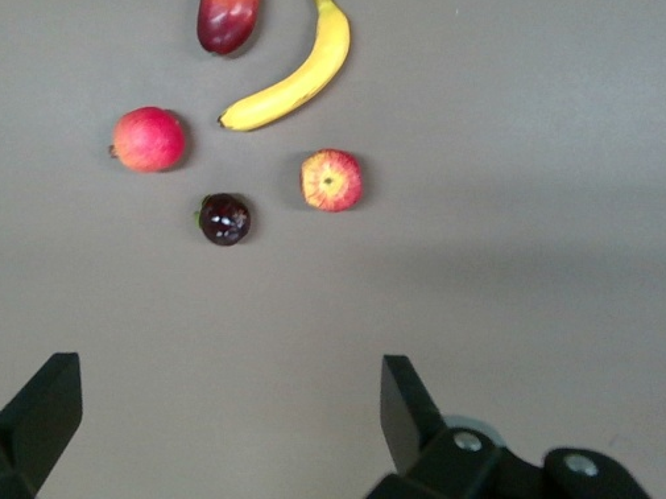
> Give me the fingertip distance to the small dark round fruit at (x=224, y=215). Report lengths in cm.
Approximately 41.3cm.
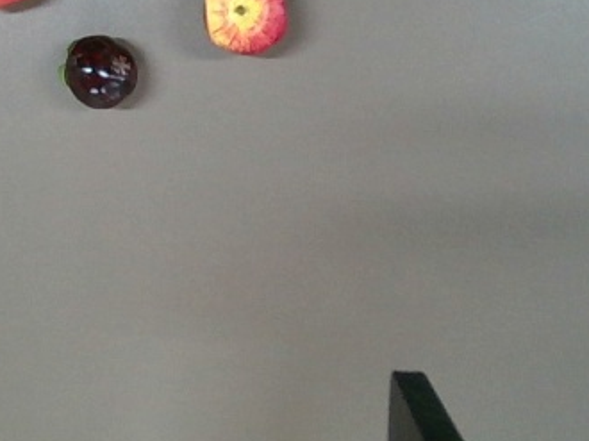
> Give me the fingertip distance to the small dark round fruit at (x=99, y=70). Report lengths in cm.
Approximately 42.3cm.
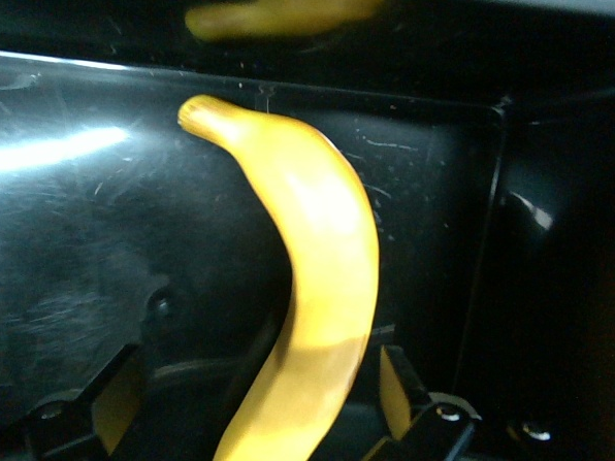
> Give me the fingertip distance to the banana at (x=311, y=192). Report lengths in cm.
Approximately 7.7cm.
